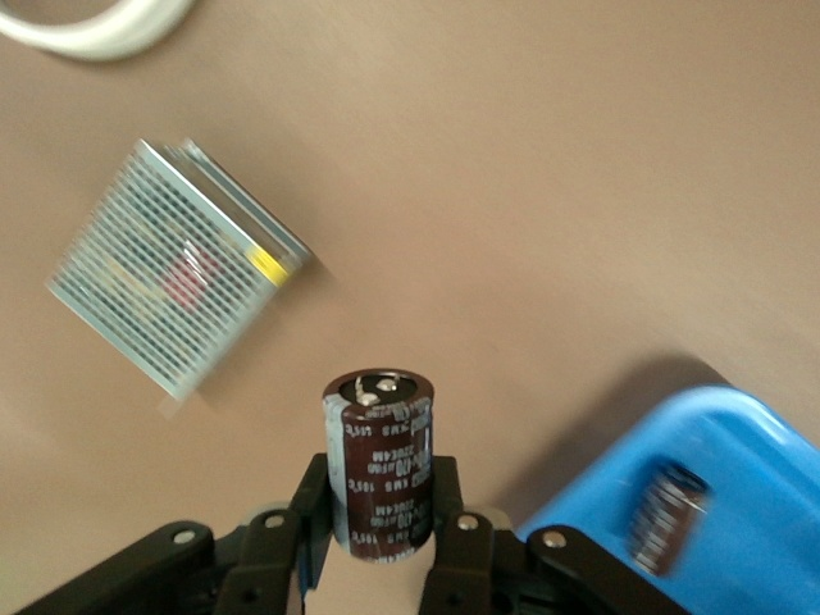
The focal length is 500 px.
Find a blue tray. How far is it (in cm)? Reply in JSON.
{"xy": [756, 449], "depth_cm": 29.5}
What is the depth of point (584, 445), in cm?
31.2
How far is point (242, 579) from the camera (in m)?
0.090
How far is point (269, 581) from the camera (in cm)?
8.9
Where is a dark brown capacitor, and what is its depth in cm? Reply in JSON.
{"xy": [379, 454], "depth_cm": 12.7}
